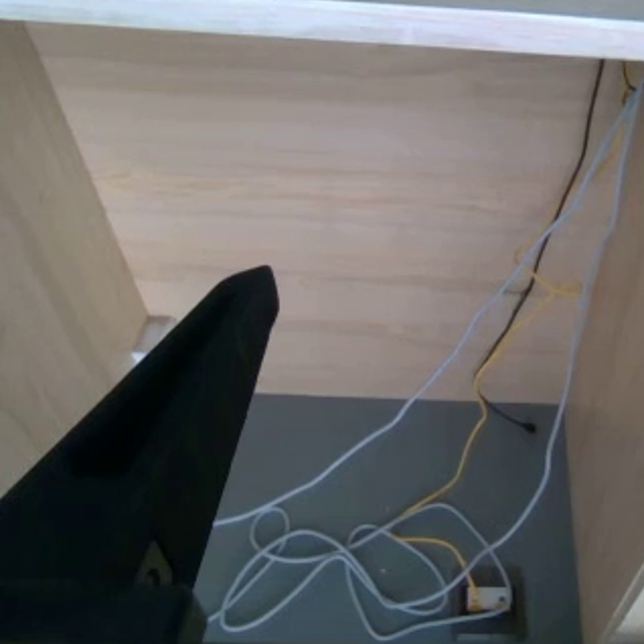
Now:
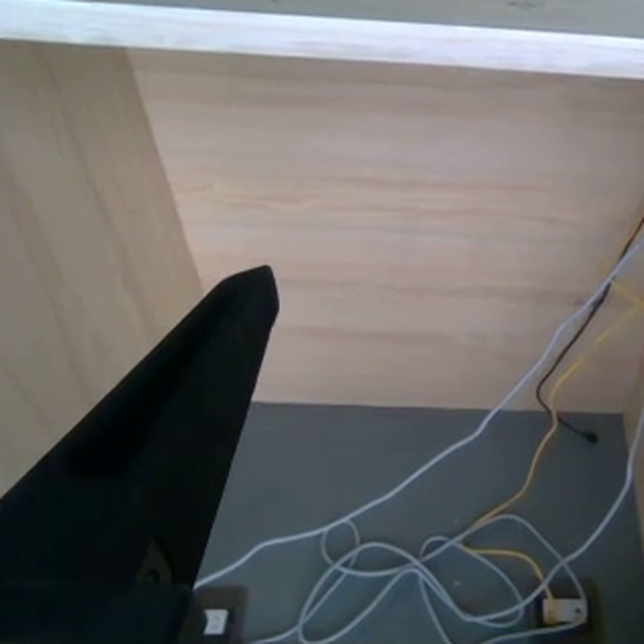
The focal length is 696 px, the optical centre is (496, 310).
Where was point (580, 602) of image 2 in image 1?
[504, 590]
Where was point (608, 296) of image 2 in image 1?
[534, 285]
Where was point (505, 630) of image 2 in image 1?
[427, 618]
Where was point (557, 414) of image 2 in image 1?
[489, 404]
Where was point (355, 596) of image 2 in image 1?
[279, 582]
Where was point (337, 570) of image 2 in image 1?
[263, 556]
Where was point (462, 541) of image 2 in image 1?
[391, 529]
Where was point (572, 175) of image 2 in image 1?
[485, 162]
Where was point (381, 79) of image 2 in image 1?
[286, 65]
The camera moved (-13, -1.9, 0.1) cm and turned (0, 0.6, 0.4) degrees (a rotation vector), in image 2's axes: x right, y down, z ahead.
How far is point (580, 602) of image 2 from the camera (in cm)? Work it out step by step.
In image 1: (504, 590)
Lens distortion: small
Without the rotation = (504, 590) rotated by (0, -0.6, -0.4) degrees = (499, 590)
Shift in x = 499 − 580 = -81 px
Pixels from centre = 499 − 496 = 3 px
Depth = (focal length × move right − pixels from centre × move ahead) / shift = (696 × (-13) − 3 × 0.1) / (-81) = (-9048 − 0.3) / (-81) = -9048.3 / (-81) = 111.7 cm
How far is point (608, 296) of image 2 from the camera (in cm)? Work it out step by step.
In image 1: (534, 285)
Lens distortion: small
Without the rotation = (534, 285) rotated by (0, -0.6, -0.4) degrees = (527, 285)
Shift in x = 527 − 608 = -81 px
Pixels from centre = 527 − 496 = 31 px
Depth = (focal length × move right − pixels from centre × move ahead) / shift = (696 × (-13) − 31 × 0.1) / (-81) = (-9048 − 3.1) / (-81) = -9051.1 / (-81) = 111.7 cm
